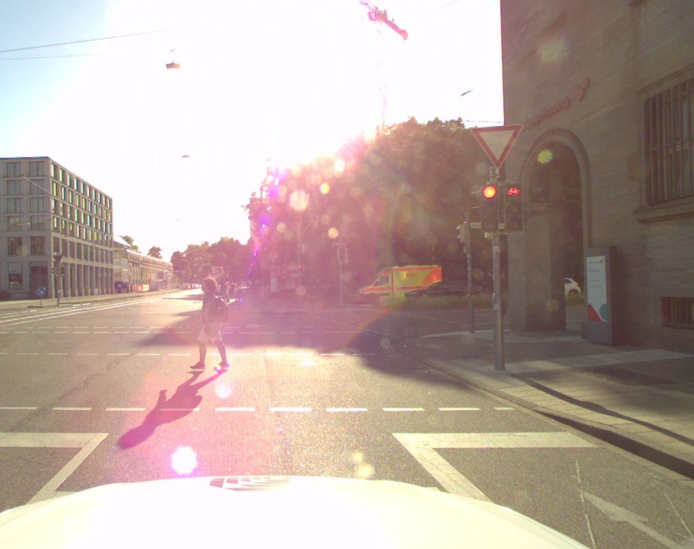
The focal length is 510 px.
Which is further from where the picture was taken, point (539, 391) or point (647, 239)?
point (647, 239)

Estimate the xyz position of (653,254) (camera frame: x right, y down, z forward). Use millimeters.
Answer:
(5421, -349, 10756)

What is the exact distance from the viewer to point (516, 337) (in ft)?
44.1

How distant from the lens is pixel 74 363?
9.22 m

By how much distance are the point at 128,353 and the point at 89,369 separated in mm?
2241

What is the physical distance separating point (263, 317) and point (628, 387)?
16398mm

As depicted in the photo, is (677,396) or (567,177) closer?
(677,396)

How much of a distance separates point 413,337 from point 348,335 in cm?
196

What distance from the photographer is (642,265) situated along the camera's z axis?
36.1ft

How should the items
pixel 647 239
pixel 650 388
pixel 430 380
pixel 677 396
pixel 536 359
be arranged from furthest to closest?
pixel 647 239, pixel 536 359, pixel 430 380, pixel 650 388, pixel 677 396

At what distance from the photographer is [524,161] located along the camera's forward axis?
48.6ft

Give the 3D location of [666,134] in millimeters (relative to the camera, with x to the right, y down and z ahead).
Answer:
(5608, -2516, 10759)

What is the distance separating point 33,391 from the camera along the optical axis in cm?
672

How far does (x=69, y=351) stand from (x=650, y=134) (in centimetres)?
1261

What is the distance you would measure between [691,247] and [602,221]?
2274mm

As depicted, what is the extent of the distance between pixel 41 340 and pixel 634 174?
14.6 m

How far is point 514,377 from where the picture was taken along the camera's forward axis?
874 cm

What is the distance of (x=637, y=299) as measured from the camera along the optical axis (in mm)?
11157

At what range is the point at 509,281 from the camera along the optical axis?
1570 centimetres

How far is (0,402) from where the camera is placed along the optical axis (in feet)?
19.5

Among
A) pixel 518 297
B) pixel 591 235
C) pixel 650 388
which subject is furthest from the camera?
pixel 518 297

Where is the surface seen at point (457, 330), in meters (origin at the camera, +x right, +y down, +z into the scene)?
(3.23, 1.76, 17.05)

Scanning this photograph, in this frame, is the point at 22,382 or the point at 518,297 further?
the point at 518,297
